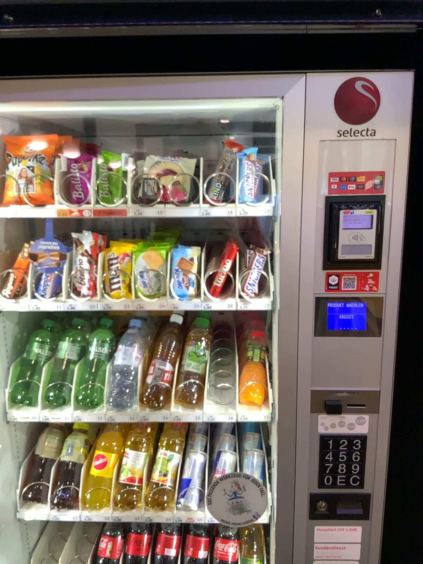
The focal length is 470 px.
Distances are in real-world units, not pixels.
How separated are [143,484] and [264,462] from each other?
33 centimetres

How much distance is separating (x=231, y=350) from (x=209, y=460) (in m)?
0.32

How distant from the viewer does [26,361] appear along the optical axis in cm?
116

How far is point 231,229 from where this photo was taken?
1.25m

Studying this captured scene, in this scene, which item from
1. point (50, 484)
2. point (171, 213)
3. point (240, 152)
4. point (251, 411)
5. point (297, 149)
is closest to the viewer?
point (297, 149)

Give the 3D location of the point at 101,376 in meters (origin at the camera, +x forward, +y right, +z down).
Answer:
(1.20, -0.28, 0.26)

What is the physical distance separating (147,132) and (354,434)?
1.12 m

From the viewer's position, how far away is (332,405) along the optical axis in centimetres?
93

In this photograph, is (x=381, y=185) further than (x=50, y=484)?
No

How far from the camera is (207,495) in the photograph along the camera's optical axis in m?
1.02

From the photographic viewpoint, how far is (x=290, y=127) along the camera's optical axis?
82 cm

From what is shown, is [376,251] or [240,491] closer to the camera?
[376,251]

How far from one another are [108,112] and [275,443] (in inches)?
30.6

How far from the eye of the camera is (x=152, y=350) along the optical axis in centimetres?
122

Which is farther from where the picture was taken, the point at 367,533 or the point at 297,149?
the point at 367,533

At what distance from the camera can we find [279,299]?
882 mm

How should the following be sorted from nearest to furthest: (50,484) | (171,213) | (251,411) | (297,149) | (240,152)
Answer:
(297,149) → (240,152) → (171,213) → (251,411) → (50,484)

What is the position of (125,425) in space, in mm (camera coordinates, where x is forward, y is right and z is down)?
(1242, -223, 391)

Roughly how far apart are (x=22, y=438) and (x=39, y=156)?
727mm

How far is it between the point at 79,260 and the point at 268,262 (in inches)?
17.0

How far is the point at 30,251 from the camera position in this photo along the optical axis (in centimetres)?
108

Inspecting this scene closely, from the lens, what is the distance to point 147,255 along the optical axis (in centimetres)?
109

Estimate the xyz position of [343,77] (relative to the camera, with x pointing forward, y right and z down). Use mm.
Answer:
(807, 226, -338)
